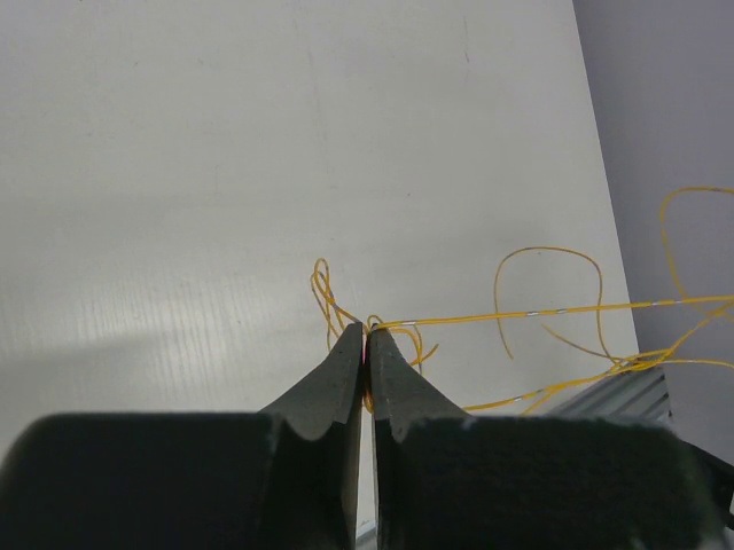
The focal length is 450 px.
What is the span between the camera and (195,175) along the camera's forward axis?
29.4cm

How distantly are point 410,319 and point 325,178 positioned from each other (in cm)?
13.9

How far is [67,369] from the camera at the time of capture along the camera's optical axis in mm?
242

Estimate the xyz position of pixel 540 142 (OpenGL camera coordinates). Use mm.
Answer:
(210, 171, -550)

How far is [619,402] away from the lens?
0.600m

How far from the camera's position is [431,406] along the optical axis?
8.0 centimetres

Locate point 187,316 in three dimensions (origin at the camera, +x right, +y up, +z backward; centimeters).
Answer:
(-11.5, -2.2, -28.2)

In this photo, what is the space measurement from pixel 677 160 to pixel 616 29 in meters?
0.232

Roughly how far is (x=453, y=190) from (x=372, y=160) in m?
0.100

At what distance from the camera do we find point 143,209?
27.3 centimetres

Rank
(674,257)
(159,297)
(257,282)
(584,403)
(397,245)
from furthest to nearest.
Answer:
1. (674,257)
2. (584,403)
3. (397,245)
4. (257,282)
5. (159,297)

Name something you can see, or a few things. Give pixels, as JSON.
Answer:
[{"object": "strands", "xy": [365, 332]}]

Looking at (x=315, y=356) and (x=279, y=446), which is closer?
(x=279, y=446)

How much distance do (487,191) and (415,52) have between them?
0.157 m

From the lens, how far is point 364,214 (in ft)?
1.228

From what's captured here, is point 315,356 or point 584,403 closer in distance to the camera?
point 315,356

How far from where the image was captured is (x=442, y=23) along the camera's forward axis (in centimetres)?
46.3

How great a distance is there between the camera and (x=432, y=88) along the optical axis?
17.45 inches
